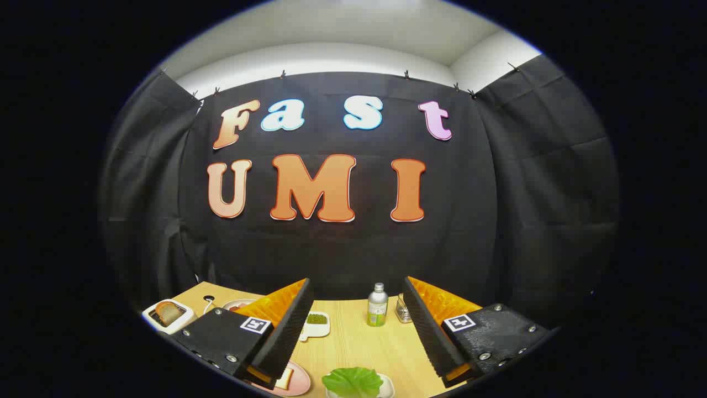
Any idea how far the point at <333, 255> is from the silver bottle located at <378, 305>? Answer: 34.2 cm
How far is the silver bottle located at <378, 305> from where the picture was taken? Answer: 43.0 cm
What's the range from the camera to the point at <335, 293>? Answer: 71.6 cm
